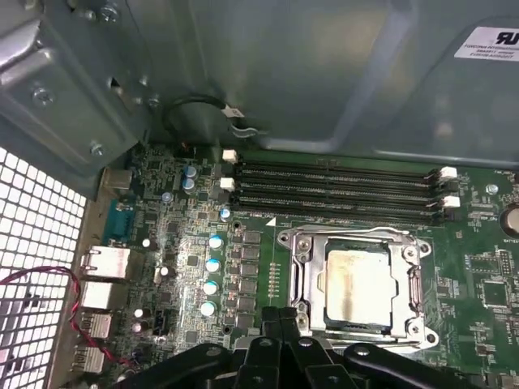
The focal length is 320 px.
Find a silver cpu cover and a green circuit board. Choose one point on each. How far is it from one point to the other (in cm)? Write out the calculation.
Silver cpu cover: at (355, 283), depth ≈ 19.9 cm
Green circuit board: at (471, 269), depth ≈ 21.1 cm
Gap in the image plane ≈ 8.1 cm
Depth gap = 21.1 - 19.9 = 1.2 cm
Straight-line distance = √(gap in the image plane² + depth gap²) = √(8.1² + 1.2²) = 8.2 cm
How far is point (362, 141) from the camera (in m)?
0.215
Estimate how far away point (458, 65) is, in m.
0.141
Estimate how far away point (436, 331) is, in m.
0.199
